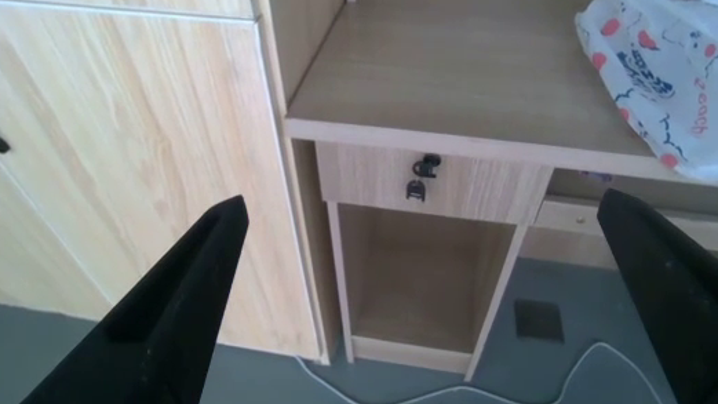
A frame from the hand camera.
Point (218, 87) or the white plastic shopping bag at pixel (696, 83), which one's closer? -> white plastic shopping bag at pixel (696, 83)
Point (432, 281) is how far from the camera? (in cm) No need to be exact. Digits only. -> 106
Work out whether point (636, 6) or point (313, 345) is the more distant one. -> point (313, 345)
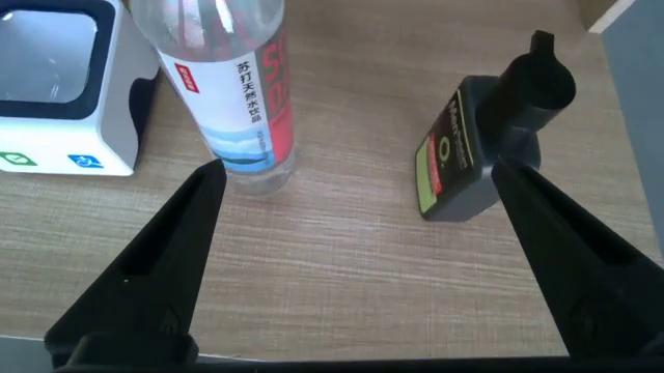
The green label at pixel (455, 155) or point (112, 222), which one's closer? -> green label at pixel (455, 155)
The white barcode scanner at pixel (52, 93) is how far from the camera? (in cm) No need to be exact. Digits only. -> 20
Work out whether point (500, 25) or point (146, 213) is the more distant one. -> point (500, 25)
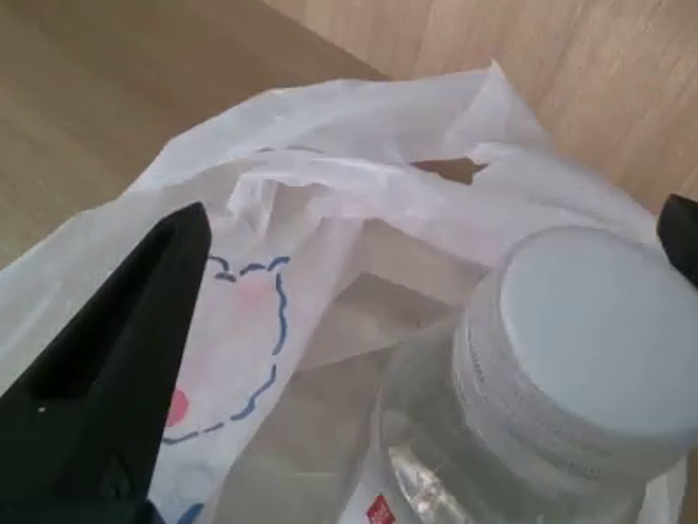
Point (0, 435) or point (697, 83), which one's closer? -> point (0, 435)
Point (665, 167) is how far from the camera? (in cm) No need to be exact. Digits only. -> 34
